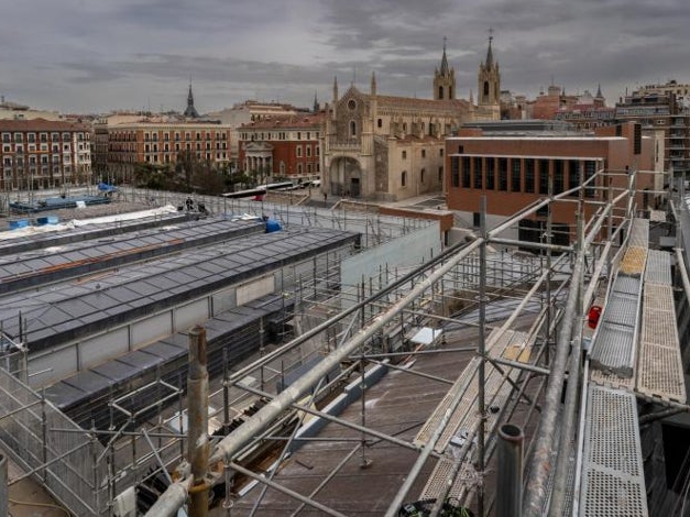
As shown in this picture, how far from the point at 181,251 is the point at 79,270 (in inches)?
156

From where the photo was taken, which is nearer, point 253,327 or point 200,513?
point 200,513

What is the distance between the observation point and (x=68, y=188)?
144 feet

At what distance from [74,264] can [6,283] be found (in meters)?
2.19

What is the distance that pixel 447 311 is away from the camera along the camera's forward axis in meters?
15.8

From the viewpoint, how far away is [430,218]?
3247cm

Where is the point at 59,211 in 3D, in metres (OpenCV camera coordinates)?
(-15.71, -2.58, 33.28)

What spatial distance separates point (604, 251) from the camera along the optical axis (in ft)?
24.1

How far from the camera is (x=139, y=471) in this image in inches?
380

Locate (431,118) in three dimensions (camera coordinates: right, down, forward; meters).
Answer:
(9.77, -15.74, 66.12)

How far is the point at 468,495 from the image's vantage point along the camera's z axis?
13.9ft

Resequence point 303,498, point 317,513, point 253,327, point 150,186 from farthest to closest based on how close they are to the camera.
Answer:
1. point 150,186
2. point 253,327
3. point 317,513
4. point 303,498

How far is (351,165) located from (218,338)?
153 feet

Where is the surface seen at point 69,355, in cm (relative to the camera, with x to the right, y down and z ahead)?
(-541, 192, 1186)

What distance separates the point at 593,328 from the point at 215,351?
908cm

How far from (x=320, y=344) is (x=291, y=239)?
742cm

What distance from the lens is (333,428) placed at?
7209mm

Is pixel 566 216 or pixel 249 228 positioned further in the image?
pixel 566 216

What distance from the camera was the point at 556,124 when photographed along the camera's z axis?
4349cm

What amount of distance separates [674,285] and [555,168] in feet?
72.2

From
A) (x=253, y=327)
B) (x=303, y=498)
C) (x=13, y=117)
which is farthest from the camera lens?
(x=13, y=117)

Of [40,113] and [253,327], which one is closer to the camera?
[253,327]

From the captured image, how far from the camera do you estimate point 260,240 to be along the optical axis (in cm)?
2032
